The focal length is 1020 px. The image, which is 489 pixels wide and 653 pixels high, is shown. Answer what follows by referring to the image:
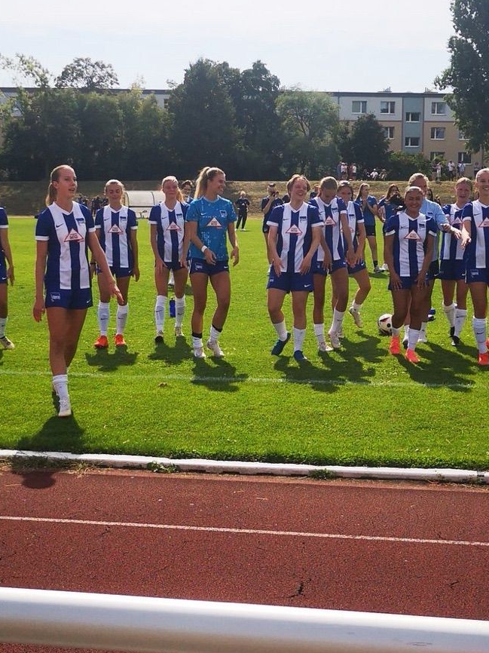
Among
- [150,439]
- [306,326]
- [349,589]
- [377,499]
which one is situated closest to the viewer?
[349,589]

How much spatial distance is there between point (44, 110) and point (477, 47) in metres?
29.9

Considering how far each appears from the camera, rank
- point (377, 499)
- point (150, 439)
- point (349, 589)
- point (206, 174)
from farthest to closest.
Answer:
1. point (206, 174)
2. point (150, 439)
3. point (377, 499)
4. point (349, 589)

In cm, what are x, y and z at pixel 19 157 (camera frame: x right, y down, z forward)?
(-1601, -1207, 7270)

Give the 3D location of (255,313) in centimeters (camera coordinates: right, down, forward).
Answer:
(20, -25, 1882)

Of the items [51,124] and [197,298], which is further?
[51,124]

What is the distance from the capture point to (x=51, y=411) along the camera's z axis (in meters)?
11.2

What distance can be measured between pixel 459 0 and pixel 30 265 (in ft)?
148

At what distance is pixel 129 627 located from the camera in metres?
1.35

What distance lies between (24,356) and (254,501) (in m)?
7.07

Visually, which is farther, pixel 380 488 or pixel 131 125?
pixel 131 125

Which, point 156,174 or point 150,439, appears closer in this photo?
point 150,439

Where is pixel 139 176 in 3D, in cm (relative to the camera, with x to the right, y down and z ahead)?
(-744, -1063, 7236)

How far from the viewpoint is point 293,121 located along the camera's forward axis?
77.8 meters

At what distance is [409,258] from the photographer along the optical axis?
1354cm

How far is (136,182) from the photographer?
71.4 meters

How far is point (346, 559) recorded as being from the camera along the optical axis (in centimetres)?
687

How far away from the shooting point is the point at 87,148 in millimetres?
72886

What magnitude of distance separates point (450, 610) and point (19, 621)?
5.01 m

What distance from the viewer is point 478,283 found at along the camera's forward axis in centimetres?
1345

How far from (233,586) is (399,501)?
2287 mm

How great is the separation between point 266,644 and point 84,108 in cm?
7365

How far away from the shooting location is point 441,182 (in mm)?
69502
